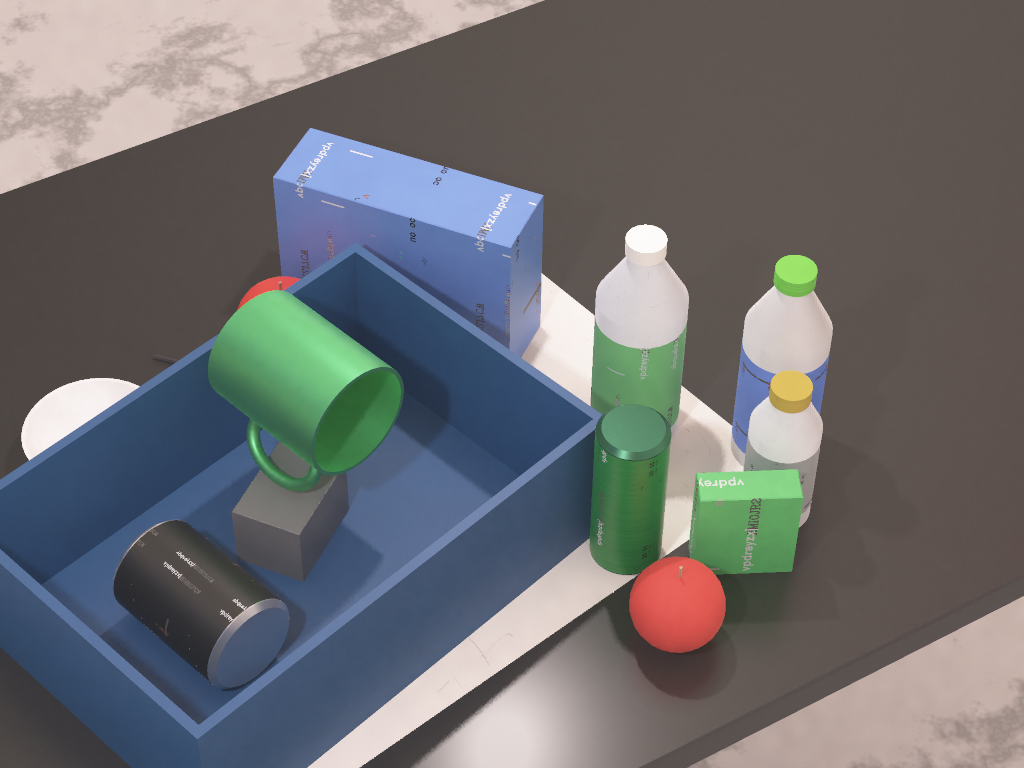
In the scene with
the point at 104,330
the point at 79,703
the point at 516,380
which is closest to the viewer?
the point at 79,703

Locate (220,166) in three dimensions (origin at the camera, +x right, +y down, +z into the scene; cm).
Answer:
(-25.2, -18.8, 197.3)

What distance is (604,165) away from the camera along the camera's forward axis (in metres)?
1.978

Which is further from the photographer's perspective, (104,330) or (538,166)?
(538,166)

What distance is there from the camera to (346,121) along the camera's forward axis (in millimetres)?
2016

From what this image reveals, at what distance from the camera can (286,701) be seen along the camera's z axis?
147.8 cm

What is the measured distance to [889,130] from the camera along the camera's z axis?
2.014 m

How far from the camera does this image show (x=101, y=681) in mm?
1494

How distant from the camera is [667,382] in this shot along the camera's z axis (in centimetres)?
170.0

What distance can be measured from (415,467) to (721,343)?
0.912 ft

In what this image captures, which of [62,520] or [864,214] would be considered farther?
[864,214]

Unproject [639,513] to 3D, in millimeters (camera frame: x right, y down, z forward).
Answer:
(90, 92, 1611)

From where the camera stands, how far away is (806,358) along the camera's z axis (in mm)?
1640

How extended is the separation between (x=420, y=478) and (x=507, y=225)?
0.663 ft

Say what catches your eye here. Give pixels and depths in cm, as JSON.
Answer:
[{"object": "box", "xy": [416, 229], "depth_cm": 172.5}, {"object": "bottle", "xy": [787, 433], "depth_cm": 162.3}]

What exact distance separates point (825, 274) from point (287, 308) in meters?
0.502

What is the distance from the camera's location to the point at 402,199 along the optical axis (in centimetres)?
173.3

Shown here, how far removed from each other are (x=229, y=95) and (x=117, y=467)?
5.811 ft
